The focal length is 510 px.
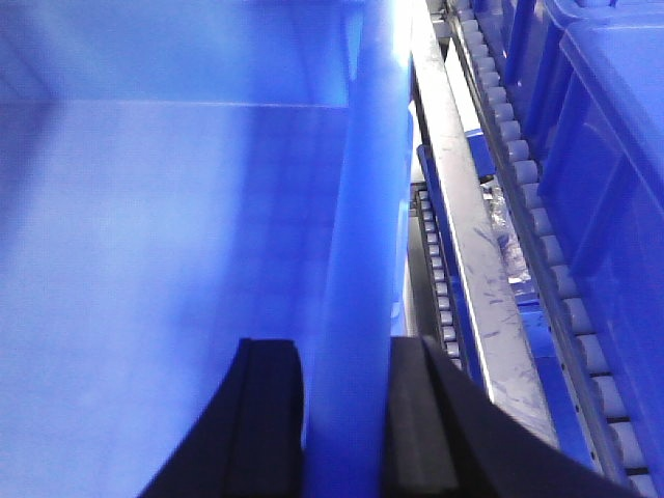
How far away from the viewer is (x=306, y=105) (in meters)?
0.321

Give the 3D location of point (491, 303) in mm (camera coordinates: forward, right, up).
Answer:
(408, 128, -59)

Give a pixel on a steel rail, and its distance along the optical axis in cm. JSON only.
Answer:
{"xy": [457, 208], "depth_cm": 47.9}

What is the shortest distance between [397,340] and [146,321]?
0.209 metres

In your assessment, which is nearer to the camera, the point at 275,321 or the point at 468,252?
the point at 275,321

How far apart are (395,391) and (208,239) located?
0.220 metres

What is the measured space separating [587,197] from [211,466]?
412 mm

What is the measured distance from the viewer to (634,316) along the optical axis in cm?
35.4

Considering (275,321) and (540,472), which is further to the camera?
(275,321)

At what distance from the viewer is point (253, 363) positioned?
97 millimetres

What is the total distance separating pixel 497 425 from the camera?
3.10 inches

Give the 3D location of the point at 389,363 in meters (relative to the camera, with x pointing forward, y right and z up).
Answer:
(0.098, 0.011, -0.026)

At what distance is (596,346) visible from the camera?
0.409 m

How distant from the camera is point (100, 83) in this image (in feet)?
1.112

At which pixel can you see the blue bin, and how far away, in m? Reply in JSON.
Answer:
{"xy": [156, 208], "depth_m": 0.298}

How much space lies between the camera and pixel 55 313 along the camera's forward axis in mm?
294

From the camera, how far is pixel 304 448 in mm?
86

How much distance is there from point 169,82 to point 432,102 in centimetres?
34.3

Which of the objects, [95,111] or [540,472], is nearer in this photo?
[540,472]
